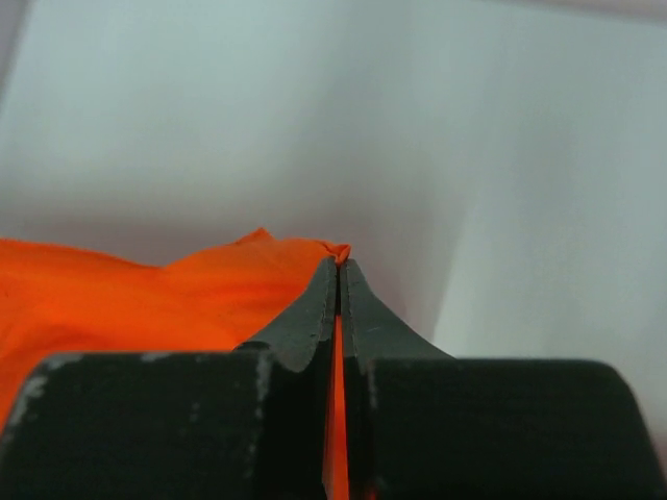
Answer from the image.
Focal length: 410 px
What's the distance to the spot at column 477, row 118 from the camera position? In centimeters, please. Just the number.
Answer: 30.1
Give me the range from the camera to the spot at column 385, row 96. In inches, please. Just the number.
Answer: 11.9
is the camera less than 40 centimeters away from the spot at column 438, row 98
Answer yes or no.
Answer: Yes
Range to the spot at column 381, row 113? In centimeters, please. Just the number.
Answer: 30.3
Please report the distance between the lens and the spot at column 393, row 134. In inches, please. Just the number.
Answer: 11.9
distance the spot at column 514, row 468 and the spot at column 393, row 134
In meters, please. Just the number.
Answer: 0.286
